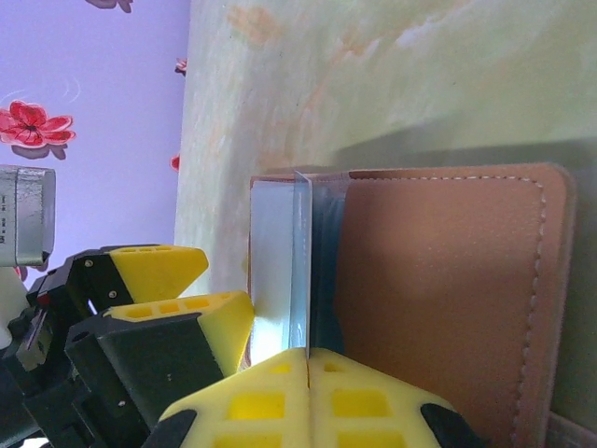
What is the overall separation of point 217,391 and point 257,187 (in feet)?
0.362

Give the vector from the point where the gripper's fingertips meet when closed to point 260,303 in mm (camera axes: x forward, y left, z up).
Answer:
(79, 21, -1)

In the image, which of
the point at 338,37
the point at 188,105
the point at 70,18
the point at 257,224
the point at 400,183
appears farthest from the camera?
the point at 70,18

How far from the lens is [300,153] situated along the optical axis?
16.3 cm

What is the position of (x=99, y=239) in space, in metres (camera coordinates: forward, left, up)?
(0.604, 0.338, -0.025)

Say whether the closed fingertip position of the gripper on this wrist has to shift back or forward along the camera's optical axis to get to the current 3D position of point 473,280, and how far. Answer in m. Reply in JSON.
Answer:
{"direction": "back", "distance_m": 0.022}

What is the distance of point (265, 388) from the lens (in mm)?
71

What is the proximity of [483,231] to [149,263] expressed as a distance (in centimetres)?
22.9

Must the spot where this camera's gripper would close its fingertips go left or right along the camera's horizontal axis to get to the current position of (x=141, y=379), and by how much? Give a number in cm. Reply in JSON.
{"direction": "left", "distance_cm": 6.2}

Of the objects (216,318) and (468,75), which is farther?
(216,318)

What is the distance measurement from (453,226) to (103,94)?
2.223 feet

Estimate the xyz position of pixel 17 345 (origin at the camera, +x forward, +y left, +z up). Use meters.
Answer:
(0.151, 0.120, -0.051)

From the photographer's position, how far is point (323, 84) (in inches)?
5.80

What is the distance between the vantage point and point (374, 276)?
97mm

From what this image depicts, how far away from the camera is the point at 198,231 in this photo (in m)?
0.385

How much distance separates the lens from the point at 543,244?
59mm

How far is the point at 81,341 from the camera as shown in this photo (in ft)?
0.428

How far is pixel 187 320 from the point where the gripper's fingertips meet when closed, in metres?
0.067

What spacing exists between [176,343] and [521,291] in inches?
4.79

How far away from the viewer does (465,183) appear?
2.91 inches

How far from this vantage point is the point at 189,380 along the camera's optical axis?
145 millimetres

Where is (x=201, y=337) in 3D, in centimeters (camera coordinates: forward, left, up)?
(14.5, 4.0, -4.5)

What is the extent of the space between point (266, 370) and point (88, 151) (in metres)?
0.640

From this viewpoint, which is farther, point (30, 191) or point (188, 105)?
point (188, 105)

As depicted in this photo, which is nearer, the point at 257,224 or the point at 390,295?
the point at 390,295

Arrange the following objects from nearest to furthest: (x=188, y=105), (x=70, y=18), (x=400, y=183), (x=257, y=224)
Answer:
(x=400, y=183), (x=257, y=224), (x=188, y=105), (x=70, y=18)

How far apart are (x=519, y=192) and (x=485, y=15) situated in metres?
0.044
